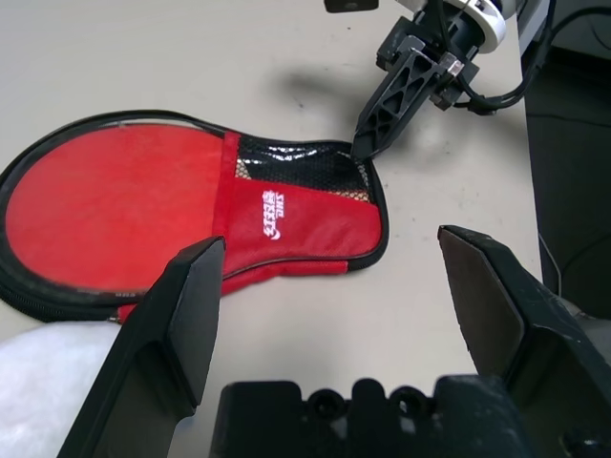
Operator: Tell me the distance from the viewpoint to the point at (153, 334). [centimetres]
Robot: 7.6 cm
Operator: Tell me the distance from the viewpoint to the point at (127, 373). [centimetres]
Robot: 6.9 cm
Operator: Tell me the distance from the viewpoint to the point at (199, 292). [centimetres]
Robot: 9.9 cm
